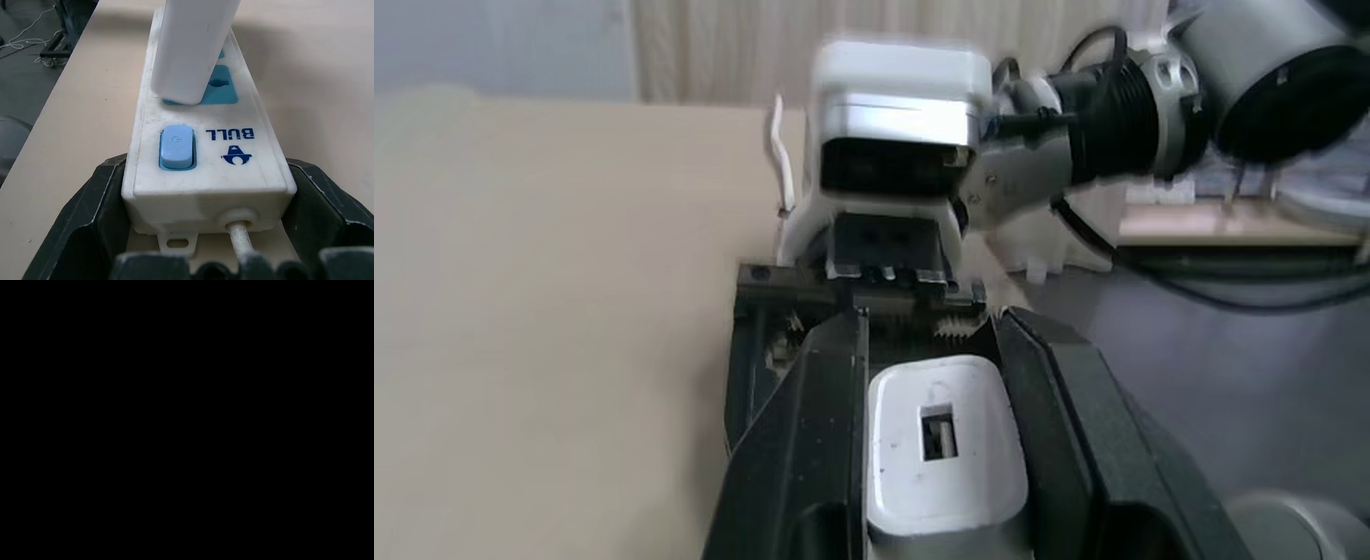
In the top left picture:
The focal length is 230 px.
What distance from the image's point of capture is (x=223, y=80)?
10.7 cm

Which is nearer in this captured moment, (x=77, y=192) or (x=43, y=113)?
(x=77, y=192)

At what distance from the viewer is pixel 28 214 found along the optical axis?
9.7 centimetres

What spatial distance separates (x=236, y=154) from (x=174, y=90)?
0.111 feet

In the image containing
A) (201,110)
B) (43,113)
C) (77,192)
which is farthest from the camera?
(43,113)

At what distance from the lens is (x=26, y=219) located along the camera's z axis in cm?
9.6

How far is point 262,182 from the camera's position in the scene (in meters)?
0.07

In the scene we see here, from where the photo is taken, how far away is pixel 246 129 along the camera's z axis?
0.284 feet

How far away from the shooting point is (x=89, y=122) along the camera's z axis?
0.14m

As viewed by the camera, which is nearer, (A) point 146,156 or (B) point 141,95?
(A) point 146,156

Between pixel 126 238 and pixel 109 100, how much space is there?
10.7 centimetres

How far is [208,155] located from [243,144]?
0.53 inches

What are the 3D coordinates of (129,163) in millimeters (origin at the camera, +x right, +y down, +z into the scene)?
(-18, 8, 76)

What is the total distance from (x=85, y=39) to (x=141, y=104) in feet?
0.57

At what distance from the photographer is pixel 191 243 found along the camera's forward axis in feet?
0.28

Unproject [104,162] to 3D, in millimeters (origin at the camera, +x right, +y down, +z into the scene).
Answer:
(-27, 8, 78)

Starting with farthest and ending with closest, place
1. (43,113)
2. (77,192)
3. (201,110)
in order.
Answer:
(43,113) > (201,110) > (77,192)

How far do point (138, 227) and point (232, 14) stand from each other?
0.08 m

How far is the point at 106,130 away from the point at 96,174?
0.07 meters

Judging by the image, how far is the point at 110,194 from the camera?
0.213ft

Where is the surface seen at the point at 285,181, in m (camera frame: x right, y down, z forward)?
(0.031, 0.013, 0.071)

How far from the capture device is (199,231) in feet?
0.28
